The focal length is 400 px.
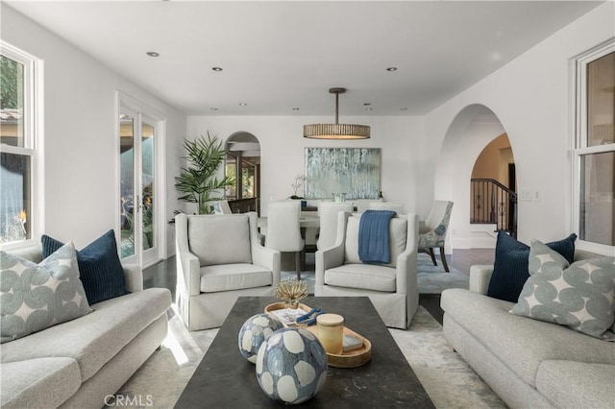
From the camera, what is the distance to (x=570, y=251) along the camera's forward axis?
2.53 metres

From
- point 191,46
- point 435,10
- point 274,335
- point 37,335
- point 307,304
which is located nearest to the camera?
point 274,335

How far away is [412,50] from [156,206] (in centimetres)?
450

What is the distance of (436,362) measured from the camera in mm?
2678

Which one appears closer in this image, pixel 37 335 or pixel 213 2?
pixel 37 335

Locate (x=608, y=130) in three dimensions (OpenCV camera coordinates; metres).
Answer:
(2.31, -0.57, 3.07)

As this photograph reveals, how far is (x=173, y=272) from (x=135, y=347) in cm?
323

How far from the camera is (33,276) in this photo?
2.06m

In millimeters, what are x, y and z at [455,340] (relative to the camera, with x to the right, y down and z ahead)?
(1001, 917, 2703)

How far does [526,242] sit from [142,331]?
11.8 ft

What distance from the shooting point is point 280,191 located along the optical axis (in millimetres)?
7781

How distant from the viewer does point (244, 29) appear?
3375 mm

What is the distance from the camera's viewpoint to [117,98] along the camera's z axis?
4.80 m

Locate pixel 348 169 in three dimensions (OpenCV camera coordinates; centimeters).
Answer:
(79, -68, 780)

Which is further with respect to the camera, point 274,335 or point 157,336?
point 157,336

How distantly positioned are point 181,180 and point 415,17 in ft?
16.7

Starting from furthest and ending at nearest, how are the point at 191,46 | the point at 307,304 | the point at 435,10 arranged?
the point at 191,46 → the point at 435,10 → the point at 307,304

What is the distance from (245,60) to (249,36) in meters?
0.67

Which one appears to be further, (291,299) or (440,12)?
(440,12)

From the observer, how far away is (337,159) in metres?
7.81

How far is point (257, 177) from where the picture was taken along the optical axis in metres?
11.6

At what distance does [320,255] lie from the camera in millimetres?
3564

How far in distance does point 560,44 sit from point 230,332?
351 centimetres
